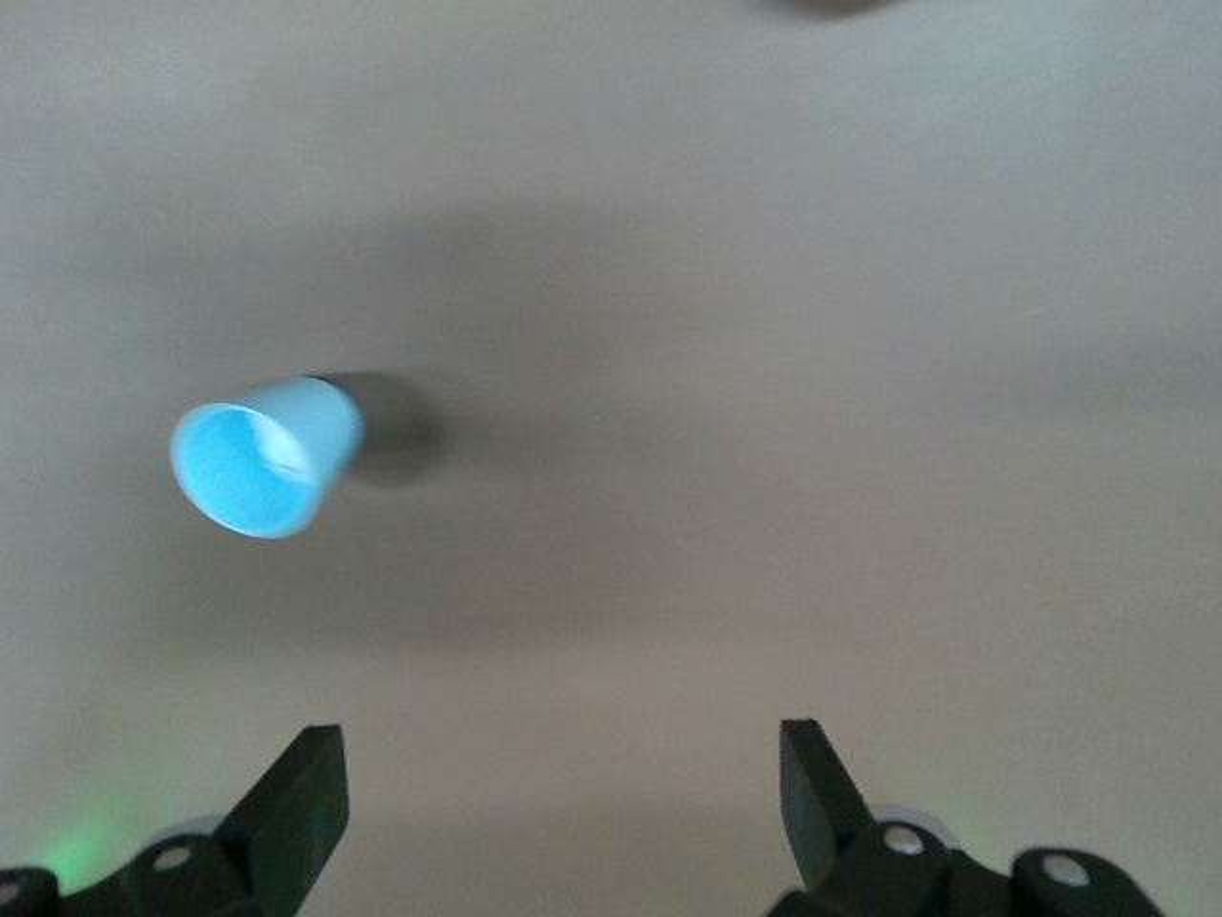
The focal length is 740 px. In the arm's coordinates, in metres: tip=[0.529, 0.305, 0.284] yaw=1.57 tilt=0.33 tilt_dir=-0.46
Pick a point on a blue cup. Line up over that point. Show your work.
Blue cup: at (268, 465)
Going straight down, the gripper lands at: (667, 363)
Error right in the picture ≈ -0.230 m
Error up in the picture ≈ -0.054 m
Picture right, in the arm's axes = (cos(yaw), sin(yaw)) = (cos(1.57), sin(1.57)) = (0.001, 1.000)
Picture up, in the arm's axes = (-sin(yaw), cos(yaw)) = (-1.000, 0.001)
Move = error right · picture right + error up · picture up = -0.230 · (0.001, 1.000) + (-0.054) · (-1.000, 0.001) = (0.054, -0.230) m
New position = tip + move = (0.529, 0.305) + (0.054, -0.230) = (0.583, 0.075) m
Length of the move = √(0.054² + (-0.230)²) = 0.236 m
Lined up already (within 0.02 m)? 0.236 ≥ 0.02, so no
